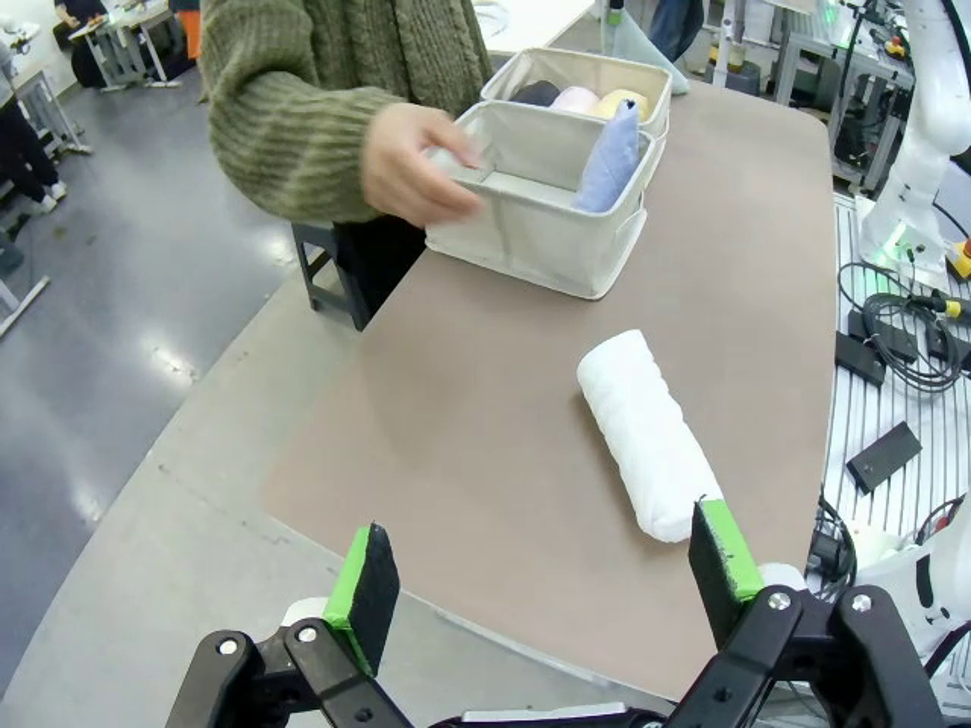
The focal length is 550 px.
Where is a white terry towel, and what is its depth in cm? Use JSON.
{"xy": [665, 470], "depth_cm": 49.2}
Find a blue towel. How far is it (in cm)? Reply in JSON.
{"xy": [615, 155], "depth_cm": 65.8}
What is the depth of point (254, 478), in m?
1.557
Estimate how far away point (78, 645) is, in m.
1.239
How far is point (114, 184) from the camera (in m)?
2.765
